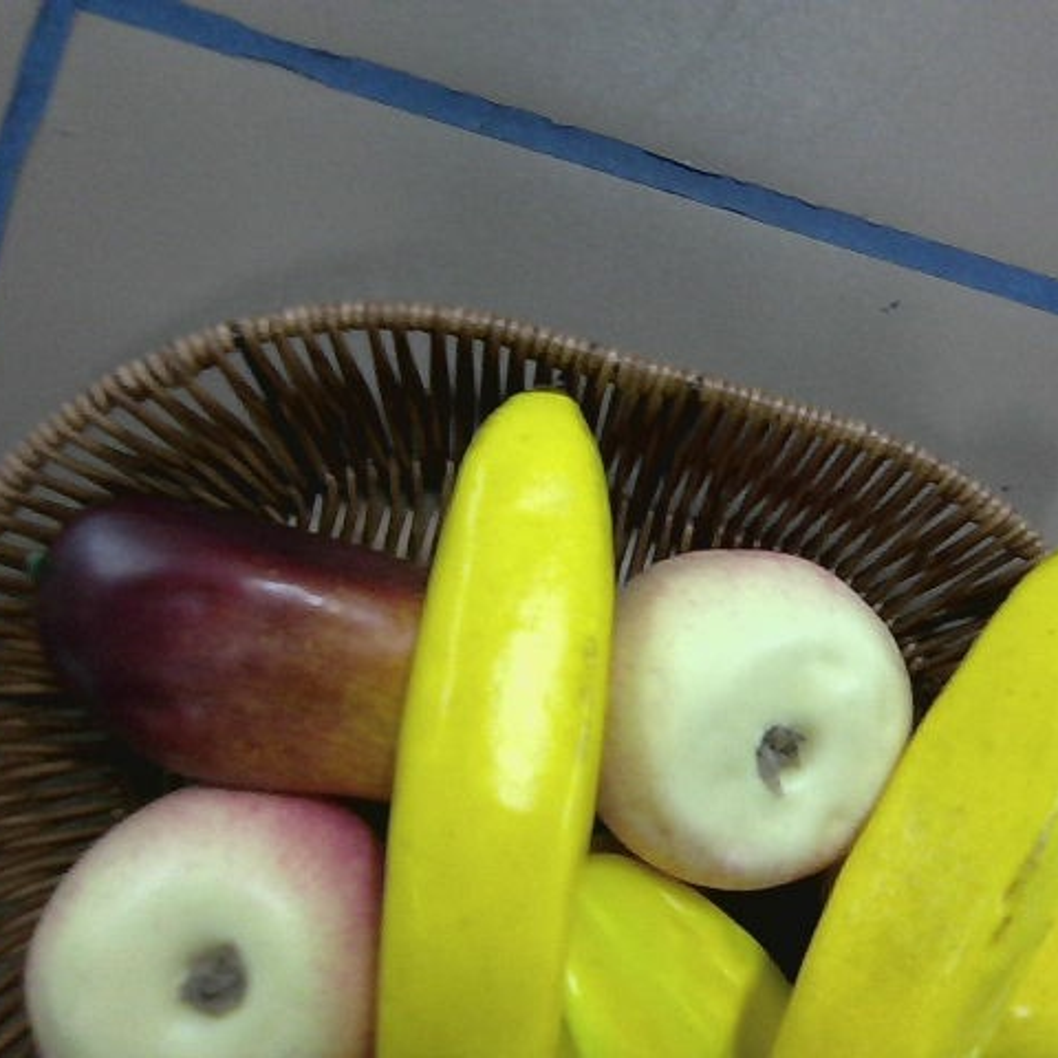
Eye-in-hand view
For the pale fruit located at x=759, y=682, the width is 6.5 cm.
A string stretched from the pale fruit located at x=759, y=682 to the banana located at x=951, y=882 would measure 5.4 cm.
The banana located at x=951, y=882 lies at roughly 19.6 cm from the camera.
